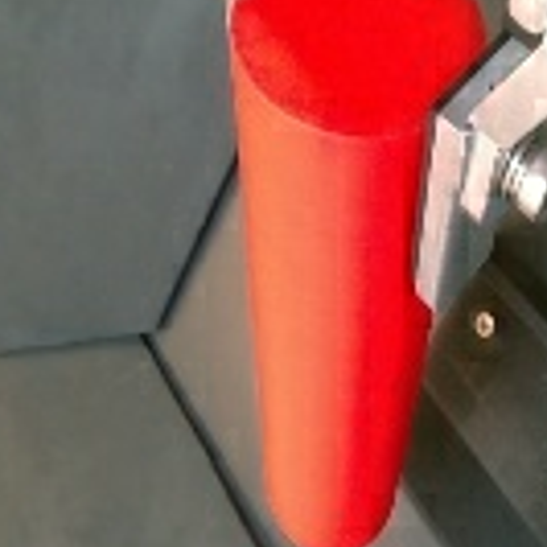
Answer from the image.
foreground pick, the point at (273, 285) vs the point at (67, 51): The point at (273, 285)
depth to the point at (318, 322): 145 mm
the point at (318, 442) depth from viewpoint: 176 mm
the point at (532, 355) distance to camera: 321 mm
est. distance the point at (59, 396) to the point at (532, 355): 347 mm
3D distance between the point at (318, 322) and the point at (318, 442): 41 mm
estimated depth of the point at (18, 503): 465 mm
the point at (67, 51) to the point at (273, 285) dist: 336 mm
